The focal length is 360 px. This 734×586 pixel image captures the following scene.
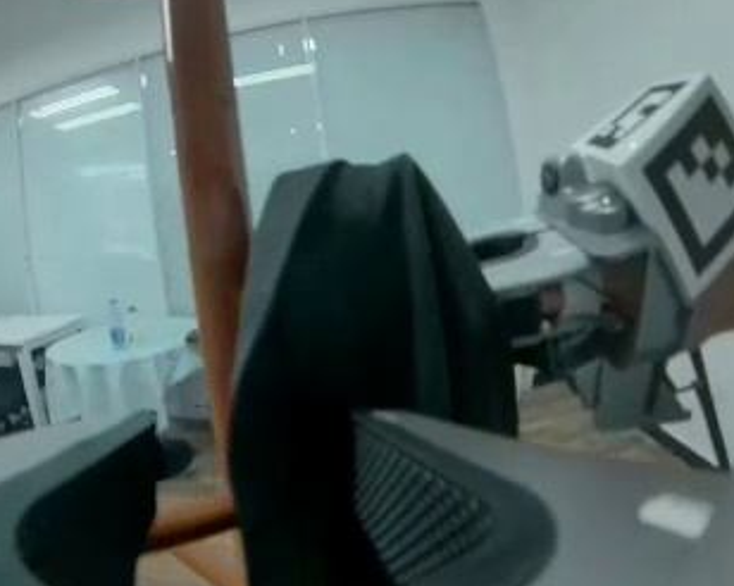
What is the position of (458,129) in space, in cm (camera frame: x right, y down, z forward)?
(59.3, -96.8, 211.5)

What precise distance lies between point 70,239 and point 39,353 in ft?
2.818

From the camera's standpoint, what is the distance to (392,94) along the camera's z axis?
79.48 inches

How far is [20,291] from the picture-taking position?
6.057 ft

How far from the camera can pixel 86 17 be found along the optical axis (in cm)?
154.6

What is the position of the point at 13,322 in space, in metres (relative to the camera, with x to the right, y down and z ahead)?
(-2.313, 0.285, 1.664)

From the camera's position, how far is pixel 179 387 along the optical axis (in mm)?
1470

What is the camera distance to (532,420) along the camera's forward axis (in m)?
2.143

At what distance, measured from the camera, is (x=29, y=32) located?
1456mm

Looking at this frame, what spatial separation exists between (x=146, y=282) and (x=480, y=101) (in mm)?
2405

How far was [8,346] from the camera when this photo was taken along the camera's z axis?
1298mm

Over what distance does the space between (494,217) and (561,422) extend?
1.265 m

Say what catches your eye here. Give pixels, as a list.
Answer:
- garment [349,334]

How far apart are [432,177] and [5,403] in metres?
2.878

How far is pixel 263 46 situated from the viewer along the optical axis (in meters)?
1.842
